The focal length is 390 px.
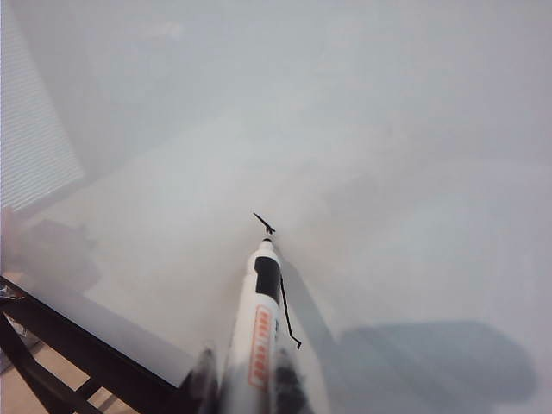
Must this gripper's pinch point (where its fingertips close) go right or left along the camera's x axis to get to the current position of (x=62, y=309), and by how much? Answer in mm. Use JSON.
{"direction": "left", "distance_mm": 264}

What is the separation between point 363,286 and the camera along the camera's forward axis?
177 mm

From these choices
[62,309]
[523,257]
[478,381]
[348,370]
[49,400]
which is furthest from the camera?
[49,400]

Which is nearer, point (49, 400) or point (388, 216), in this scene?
point (388, 216)

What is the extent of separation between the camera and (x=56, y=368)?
123.0cm

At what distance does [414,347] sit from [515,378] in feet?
0.13

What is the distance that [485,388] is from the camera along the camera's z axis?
0.544 ft

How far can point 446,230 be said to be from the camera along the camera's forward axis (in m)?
0.14

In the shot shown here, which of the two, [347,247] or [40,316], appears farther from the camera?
[40,316]

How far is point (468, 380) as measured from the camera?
169 millimetres

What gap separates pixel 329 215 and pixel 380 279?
35 mm

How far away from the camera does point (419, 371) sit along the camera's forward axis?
183 millimetres

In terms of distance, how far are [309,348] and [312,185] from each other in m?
0.11

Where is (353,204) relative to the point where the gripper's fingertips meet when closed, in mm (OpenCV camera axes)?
(38, -38, 62)

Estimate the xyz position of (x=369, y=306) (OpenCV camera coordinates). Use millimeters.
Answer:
(41, 46, 180)

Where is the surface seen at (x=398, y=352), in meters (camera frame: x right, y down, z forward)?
(0.055, 0.069, 0.185)

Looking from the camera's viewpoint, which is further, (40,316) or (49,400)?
(49,400)

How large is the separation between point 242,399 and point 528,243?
102 millimetres

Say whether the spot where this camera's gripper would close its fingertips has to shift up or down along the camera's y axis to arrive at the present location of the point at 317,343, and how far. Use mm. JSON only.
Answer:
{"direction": "down", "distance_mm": 40}

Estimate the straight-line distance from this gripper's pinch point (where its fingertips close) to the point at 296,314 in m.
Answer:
0.12

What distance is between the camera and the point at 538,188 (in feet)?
0.38

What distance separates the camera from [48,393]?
3.292 ft

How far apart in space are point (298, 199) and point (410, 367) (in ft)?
0.32

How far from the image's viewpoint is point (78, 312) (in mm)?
461

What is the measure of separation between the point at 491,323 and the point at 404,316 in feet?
0.11

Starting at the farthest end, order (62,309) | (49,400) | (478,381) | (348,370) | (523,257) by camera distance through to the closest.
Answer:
(49,400)
(62,309)
(348,370)
(478,381)
(523,257)

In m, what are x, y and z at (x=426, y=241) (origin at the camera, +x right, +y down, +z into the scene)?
(0.054, 0.014, 0.147)
